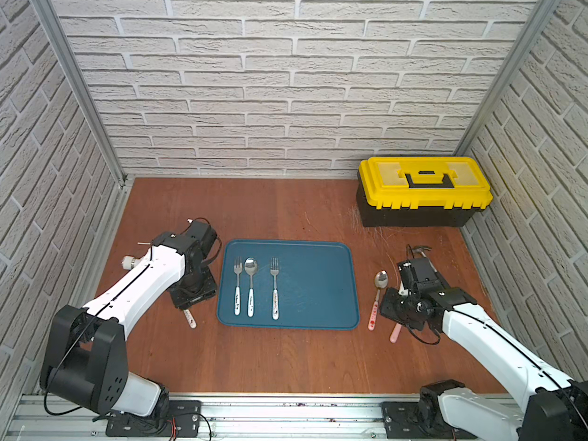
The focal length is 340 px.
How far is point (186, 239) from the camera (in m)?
0.632
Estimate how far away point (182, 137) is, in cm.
114.1
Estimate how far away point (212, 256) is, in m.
0.766
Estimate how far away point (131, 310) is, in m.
0.479
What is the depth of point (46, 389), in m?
0.444
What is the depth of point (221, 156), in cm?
119.9
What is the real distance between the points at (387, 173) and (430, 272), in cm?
40.1
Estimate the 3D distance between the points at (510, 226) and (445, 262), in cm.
19.3
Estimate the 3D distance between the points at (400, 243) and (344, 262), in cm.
20.3
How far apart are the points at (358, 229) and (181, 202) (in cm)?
59.4
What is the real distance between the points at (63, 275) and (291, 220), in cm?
68.5
